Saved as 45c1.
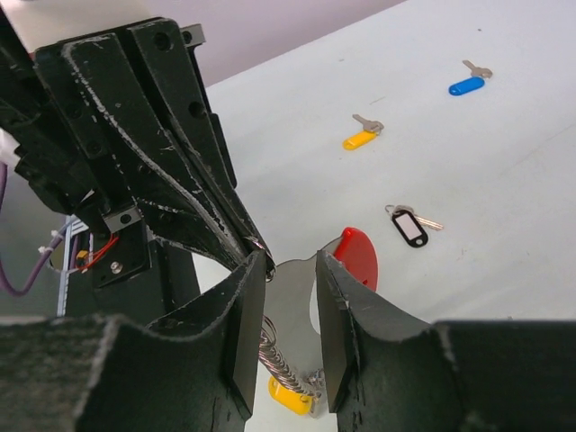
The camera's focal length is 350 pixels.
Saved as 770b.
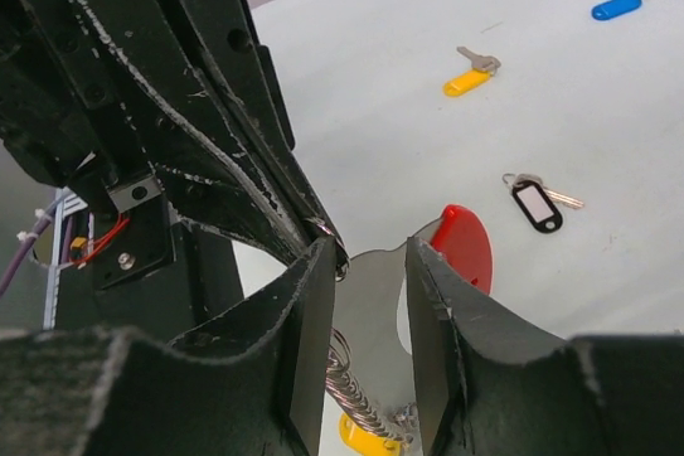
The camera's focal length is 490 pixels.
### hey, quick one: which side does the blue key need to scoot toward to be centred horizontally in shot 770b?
left

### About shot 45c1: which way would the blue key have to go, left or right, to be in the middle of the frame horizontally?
left

